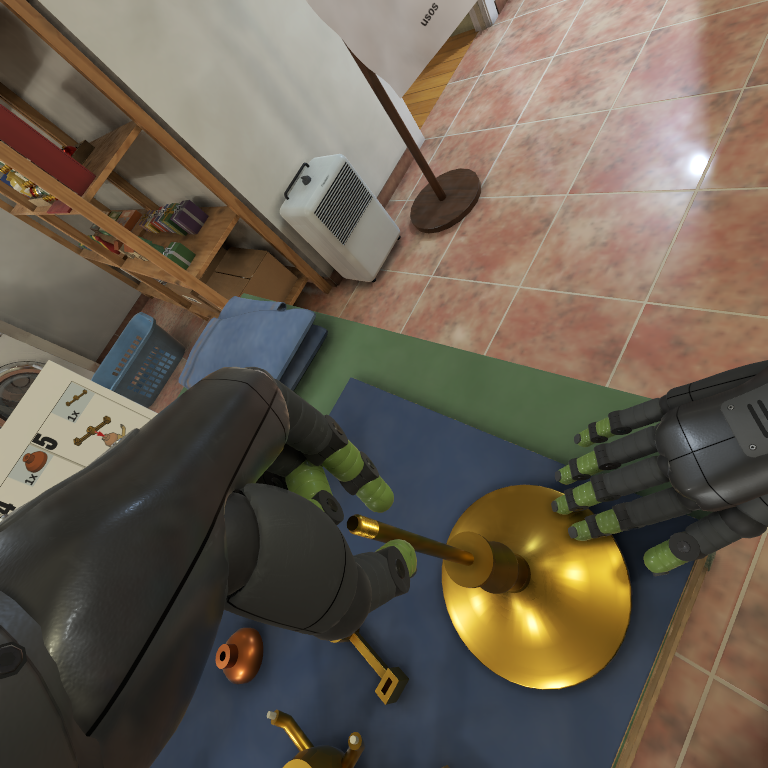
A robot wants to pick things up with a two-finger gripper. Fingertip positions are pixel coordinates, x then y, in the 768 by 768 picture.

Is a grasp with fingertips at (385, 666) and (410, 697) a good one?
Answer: Yes

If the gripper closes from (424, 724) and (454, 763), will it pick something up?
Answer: No

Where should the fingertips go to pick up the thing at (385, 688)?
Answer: [[381, 668], [410, 702]]

